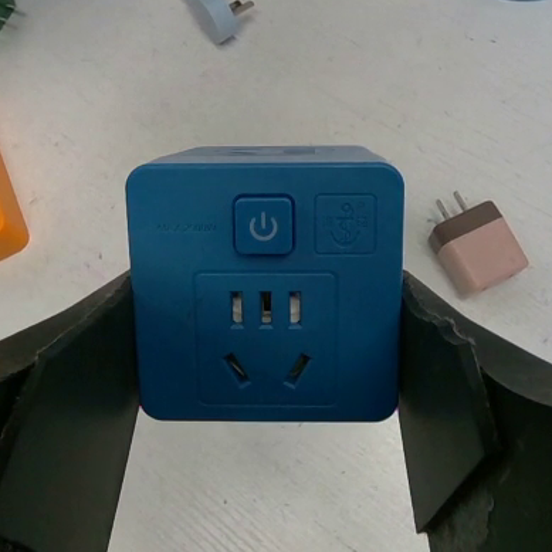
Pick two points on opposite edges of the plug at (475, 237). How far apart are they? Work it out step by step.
True size ≈ 4.3 cm
Edges: (439, 259), (504, 221)
Size in the image = √((504 - 439)² + (259 - 221)²) = 75 px
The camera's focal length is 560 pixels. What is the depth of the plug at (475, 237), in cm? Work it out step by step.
Distance = focal length × true size / size in the image = 560 × 4.3 / 75 = 32.1 cm
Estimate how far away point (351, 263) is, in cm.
11.7
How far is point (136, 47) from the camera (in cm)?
42.4
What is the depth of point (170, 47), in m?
0.42
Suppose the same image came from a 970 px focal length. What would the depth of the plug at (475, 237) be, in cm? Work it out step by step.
Distance = focal length × true size / size in the image = 970 × 4.3 / 75 = 55.6 cm
